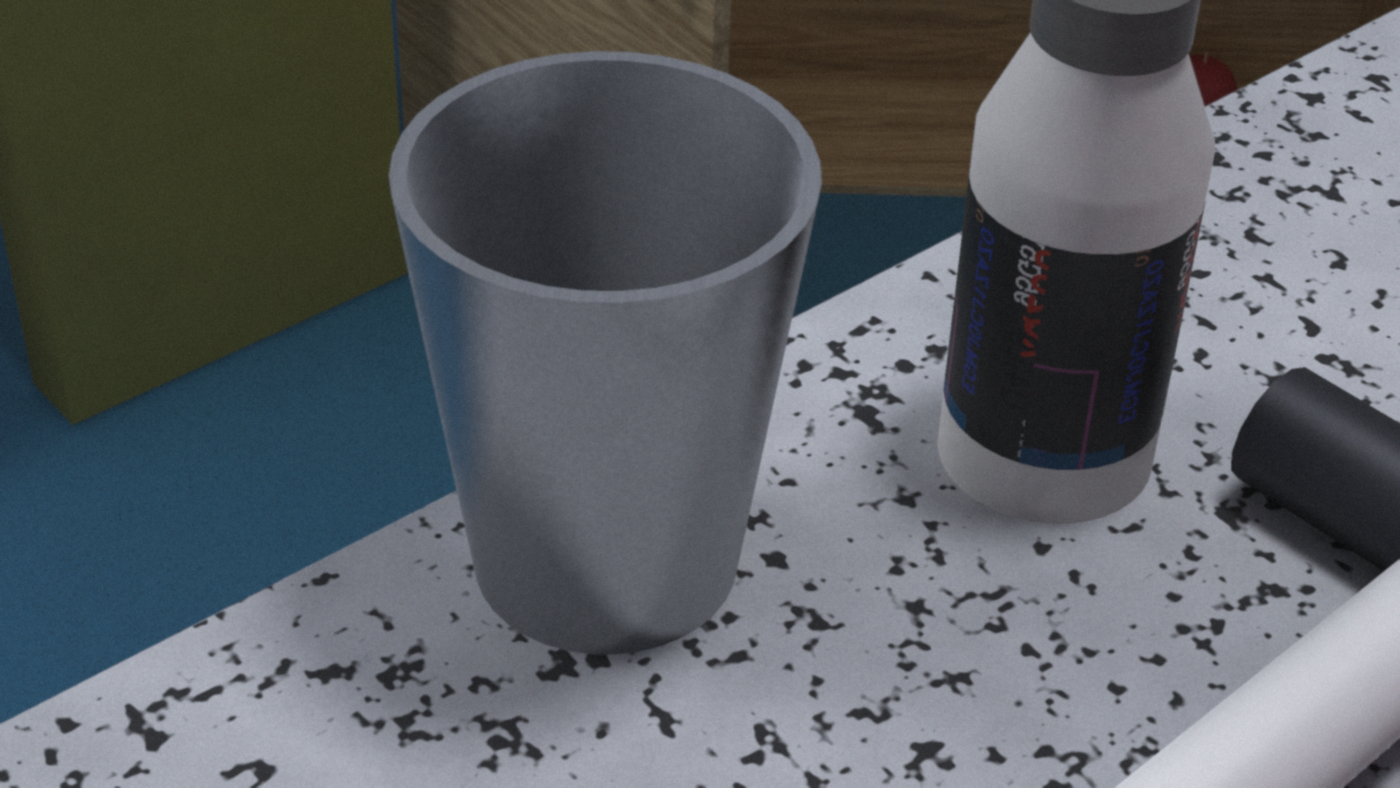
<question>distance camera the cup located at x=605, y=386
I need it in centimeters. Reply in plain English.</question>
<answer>Somewhere near 41.0 cm.</answer>
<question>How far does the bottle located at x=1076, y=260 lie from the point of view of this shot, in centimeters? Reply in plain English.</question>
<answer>Estimated at 45.3 cm.</answer>
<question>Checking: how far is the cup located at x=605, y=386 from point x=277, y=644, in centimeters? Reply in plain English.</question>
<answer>9.9 cm or so.</answer>
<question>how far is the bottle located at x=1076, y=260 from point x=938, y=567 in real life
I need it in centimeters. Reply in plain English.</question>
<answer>That's roughly 7.2 cm.</answer>
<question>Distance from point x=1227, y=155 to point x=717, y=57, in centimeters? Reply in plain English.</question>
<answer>About 103.2 cm.</answer>
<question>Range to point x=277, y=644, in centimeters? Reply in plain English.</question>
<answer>Somewhere near 46.5 cm.</answer>
